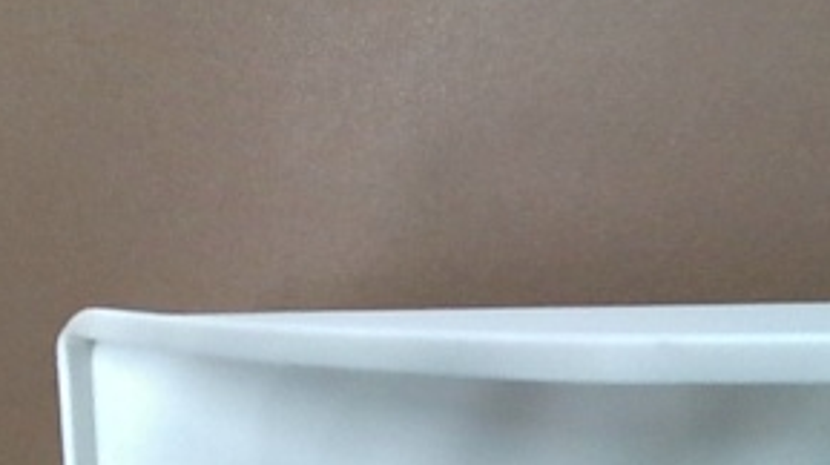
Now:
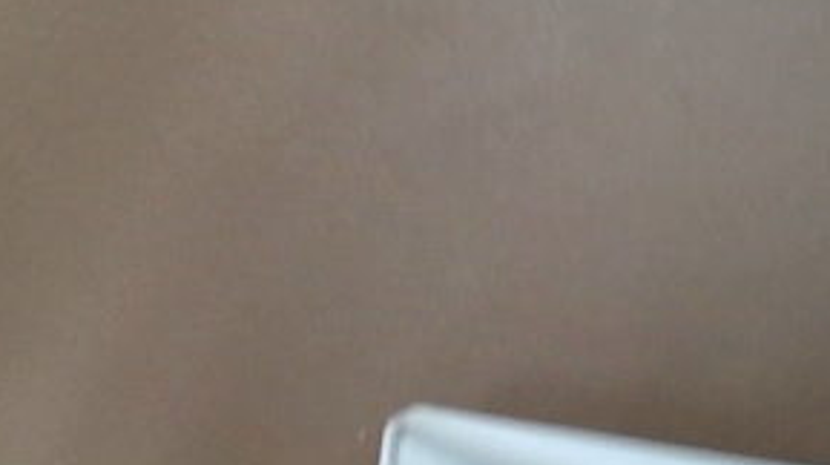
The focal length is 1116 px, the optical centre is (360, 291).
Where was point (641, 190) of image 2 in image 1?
[389, 39]
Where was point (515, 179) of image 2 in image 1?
[244, 53]
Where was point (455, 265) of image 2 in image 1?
[195, 166]
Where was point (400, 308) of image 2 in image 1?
[142, 228]
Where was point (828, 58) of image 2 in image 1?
out of view
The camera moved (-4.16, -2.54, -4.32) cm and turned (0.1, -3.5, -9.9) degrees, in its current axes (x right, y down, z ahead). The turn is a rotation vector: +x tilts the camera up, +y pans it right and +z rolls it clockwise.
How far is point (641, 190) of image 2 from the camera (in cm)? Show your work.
Same point in image 1: (389, 39)
Lens distortion: small
Corrected for the turn = (389, 39) rotated by (-0.1, 3.5, 9.9) degrees = (500, 55)
Parallax in x = 500 - 641 = -141 px
Pixels from centre = 500 - 360 = 140 px
Depth = (focal length × move right - pixels from centre × move ahead) / parallax = (1116 × (-4.16) - 140 × (-4.32)) / (-141) = (-4642.56 - (-604.8)) / (-141) = -4037.76 / (-141) = 28.6 cm
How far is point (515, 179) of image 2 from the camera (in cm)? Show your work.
Same point in image 1: (244, 53)
Lens distortion: small
Corrected for the turn = (244, 53) rotated by (-0.1, 3.5, 9.9) degrees = (354, 45)
Parallax in x = 354 - 515 = -161 px
Pixels from centre = 354 - 360 = -6 px
Depth = (focal length × move right - pixels from centre × move ahead) / parallax = (1116 × (-4.16) - (-6) × (-4.32)) / (-161) = (-4642.56 - 25.92) / (-161) = -4668.48 / (-161) = 29.0 cm
